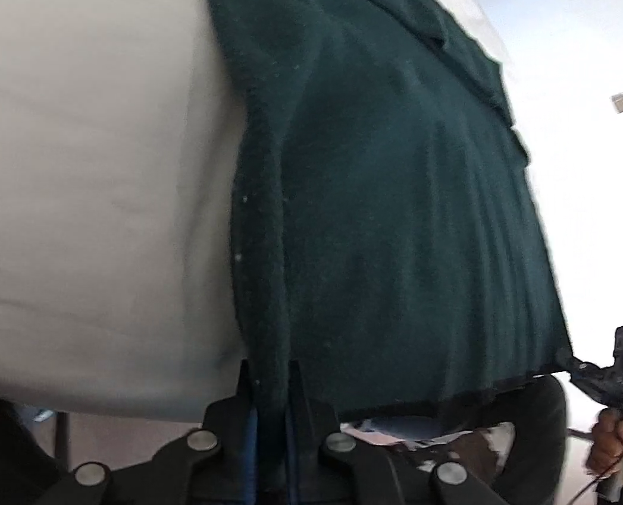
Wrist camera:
Question: Find the dark green collared garment and give the pixel. It may not be in the frame, in which case answer None.
Answer: 388,163

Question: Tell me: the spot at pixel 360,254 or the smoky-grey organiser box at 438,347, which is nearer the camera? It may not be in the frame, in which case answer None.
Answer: None

Question: At which pixel can you see a white sheet, and how far away, in mm? It may not be in the frame, in which case answer None.
Answer: 0,103, 84 mm

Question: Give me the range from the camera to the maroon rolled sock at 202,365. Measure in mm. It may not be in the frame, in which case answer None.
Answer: None

